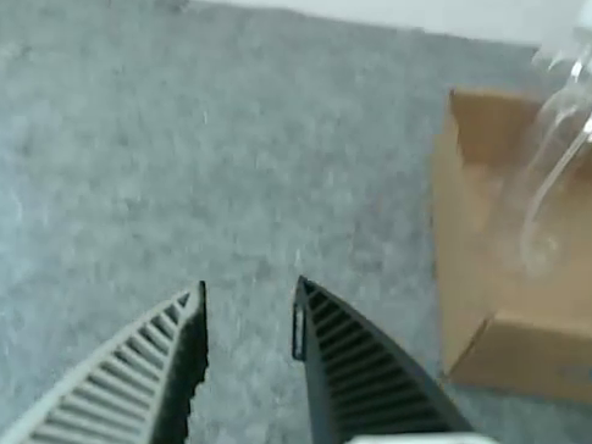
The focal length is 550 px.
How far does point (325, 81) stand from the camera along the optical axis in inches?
14.12

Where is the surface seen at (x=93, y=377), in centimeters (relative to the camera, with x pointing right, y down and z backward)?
(-3.5, 2.7, -9.4)

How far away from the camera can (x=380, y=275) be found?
26.1cm

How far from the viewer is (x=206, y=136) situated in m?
0.304

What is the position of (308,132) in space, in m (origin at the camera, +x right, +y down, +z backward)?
(0.007, -0.052, -0.317)

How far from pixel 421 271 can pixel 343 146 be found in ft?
0.286

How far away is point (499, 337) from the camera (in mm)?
222

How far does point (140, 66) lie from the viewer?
339mm

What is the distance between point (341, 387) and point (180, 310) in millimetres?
38

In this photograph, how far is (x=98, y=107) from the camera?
31.1 centimetres

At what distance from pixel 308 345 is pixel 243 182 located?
0.570ft

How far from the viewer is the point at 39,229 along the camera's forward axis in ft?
0.843

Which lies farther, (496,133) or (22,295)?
(496,133)

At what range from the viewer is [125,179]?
0.911 ft

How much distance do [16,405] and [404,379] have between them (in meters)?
0.173

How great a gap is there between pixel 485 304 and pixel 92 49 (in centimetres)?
28.0

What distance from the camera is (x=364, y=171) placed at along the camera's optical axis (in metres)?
0.302

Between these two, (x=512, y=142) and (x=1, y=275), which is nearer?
(x=1, y=275)

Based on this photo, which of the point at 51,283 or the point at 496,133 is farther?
the point at 496,133

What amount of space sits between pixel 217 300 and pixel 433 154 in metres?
0.167

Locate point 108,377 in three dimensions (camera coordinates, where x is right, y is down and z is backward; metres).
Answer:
(-0.032, 0.027, -0.095)
